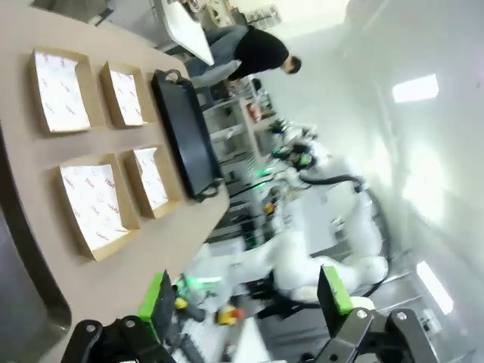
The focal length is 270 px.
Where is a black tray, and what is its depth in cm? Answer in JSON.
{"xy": [175, 96], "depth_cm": 80.6}
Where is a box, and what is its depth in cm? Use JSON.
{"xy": [101, 212], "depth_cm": 40.5}
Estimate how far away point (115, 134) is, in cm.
48.7
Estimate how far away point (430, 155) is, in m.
2.701
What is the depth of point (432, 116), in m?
2.445
